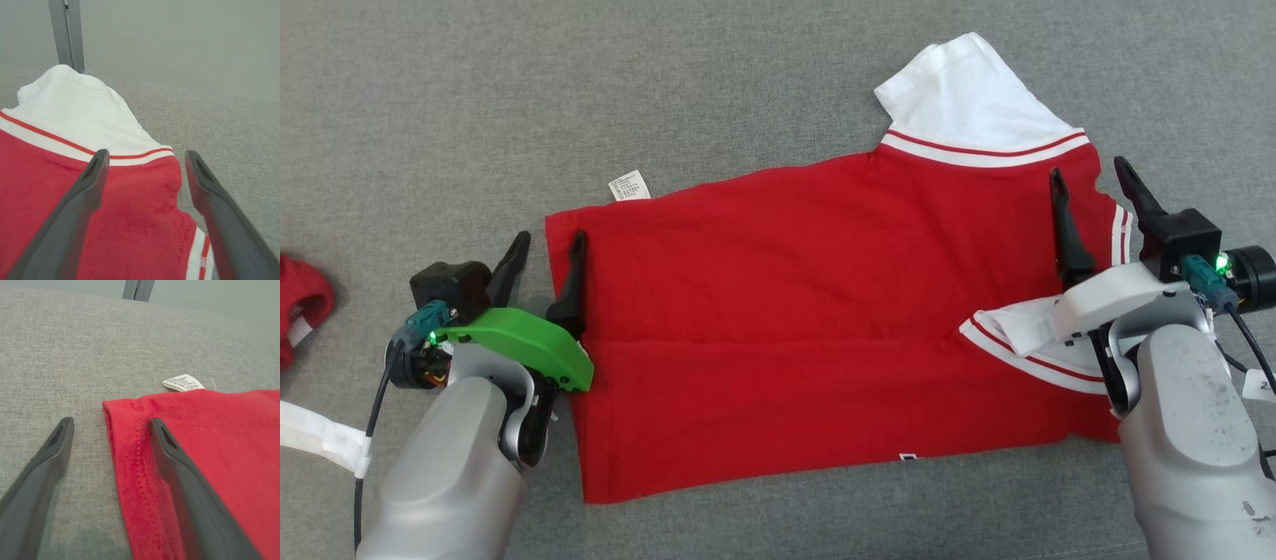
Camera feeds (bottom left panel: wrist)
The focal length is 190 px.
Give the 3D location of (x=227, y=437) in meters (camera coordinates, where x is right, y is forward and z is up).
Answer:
(0.053, 0.127, -0.011)

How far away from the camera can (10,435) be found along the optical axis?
0.286ft

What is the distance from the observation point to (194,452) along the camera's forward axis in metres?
0.115

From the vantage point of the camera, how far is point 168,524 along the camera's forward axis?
90 millimetres

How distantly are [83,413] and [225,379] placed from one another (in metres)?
0.122

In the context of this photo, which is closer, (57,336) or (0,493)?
(0,493)

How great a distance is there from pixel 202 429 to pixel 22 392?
0.112 m

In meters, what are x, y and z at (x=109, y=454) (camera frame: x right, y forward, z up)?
(-0.016, 0.100, -0.018)

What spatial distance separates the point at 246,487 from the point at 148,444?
2.24 inches

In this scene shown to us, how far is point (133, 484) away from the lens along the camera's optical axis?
9.4 centimetres

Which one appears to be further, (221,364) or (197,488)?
(221,364)

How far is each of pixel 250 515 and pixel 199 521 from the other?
55 millimetres

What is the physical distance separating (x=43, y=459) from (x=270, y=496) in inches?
4.68

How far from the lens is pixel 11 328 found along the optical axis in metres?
0.132

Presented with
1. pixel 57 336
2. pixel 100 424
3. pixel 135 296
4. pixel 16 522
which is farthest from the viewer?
pixel 135 296

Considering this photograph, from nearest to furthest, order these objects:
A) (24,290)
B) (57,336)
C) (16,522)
(16,522)
(57,336)
(24,290)

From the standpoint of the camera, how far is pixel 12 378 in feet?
0.346

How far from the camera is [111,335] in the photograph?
16.2cm

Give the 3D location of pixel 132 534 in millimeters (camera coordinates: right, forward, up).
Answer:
(-3, 82, -49)

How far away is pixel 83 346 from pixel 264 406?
138 mm

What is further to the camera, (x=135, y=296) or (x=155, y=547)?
(x=135, y=296)

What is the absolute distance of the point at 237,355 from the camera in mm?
201

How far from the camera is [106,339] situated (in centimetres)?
15.6
